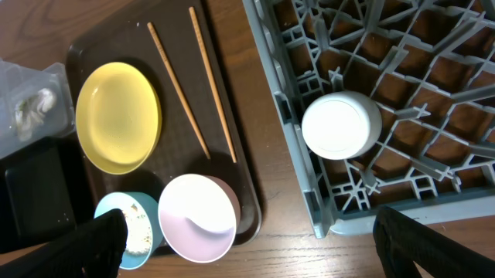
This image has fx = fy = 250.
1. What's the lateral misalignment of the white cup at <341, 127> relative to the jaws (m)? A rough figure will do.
right: 0.08
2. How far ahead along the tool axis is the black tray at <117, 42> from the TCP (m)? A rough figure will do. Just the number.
0.38
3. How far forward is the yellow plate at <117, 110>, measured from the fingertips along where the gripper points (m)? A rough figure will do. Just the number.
0.34
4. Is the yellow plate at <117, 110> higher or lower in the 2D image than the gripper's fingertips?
higher
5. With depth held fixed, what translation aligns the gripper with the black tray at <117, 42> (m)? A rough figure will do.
left: 0.22 and up: 0.04
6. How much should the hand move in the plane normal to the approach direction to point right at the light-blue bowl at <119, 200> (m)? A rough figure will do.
left: 0.21 and down: 0.20
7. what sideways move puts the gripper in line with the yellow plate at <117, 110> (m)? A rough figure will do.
left: 0.22
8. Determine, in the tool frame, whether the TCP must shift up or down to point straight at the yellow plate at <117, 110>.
down
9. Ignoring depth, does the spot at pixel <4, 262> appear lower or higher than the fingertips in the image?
lower
